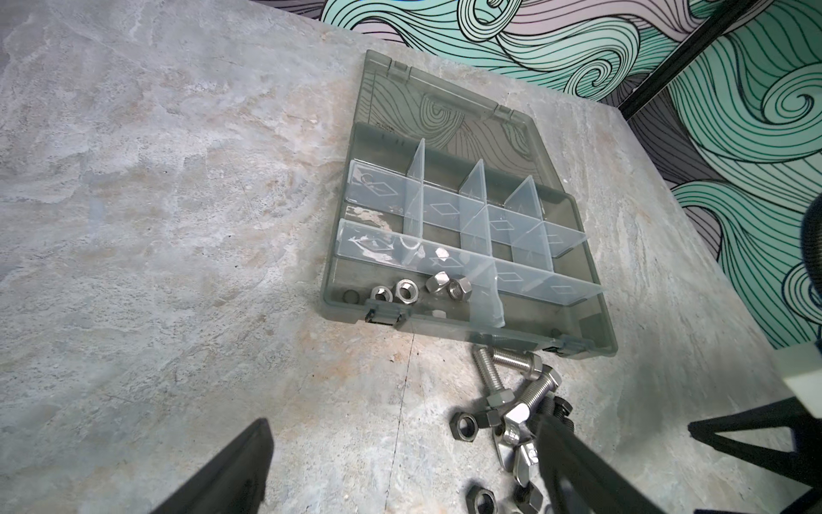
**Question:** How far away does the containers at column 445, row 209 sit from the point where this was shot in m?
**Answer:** ~0.314 meters

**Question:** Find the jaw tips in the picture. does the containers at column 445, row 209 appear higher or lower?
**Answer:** higher

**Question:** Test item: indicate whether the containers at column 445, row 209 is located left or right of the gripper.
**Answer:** right

